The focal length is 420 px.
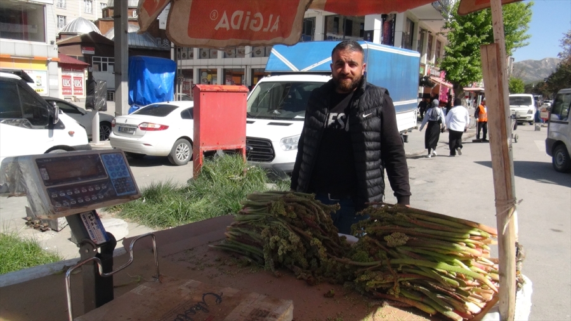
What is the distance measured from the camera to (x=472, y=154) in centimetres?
1485

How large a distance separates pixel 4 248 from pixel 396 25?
73.7 ft

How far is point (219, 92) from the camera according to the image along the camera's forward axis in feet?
24.1

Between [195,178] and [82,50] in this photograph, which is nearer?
[195,178]

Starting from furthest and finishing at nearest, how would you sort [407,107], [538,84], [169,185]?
[538,84] > [407,107] > [169,185]

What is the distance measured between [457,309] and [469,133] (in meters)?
23.8

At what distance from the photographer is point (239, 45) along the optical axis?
118 inches

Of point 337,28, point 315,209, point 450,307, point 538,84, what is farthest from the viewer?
point 538,84

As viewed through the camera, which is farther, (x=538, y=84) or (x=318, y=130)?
(x=538, y=84)

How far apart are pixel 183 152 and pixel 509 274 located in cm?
979

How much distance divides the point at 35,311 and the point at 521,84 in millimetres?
78672

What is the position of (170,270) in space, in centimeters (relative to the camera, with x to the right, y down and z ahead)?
(-64, 61, 236)

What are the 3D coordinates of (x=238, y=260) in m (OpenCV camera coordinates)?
(-0.27, 0.57, 2.43)

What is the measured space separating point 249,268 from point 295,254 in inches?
11.9

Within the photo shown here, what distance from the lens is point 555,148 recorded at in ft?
39.3

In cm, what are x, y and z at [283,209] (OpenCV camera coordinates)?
(-1, 26, 221)

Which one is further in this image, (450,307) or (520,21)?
(520,21)

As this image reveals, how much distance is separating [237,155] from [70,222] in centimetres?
589

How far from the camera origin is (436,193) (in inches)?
349

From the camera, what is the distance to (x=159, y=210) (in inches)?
247

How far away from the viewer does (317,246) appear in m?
2.19

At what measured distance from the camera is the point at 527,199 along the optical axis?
880cm

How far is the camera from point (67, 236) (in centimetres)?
563
